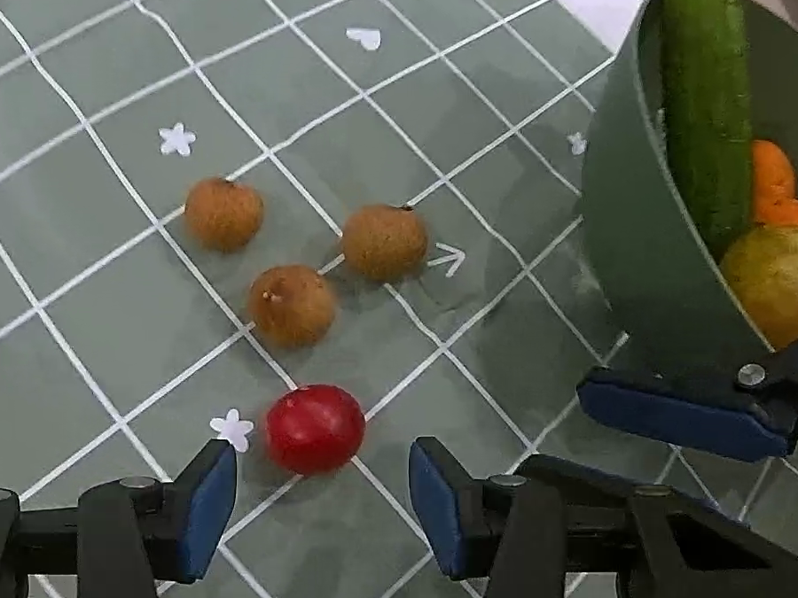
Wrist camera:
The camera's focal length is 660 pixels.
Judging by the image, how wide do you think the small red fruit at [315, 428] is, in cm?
3.1cm
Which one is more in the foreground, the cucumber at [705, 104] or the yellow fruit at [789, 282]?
the yellow fruit
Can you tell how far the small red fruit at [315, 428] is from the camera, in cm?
18.6cm
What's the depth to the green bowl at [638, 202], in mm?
188mm
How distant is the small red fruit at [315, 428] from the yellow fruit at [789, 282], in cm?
15.9cm
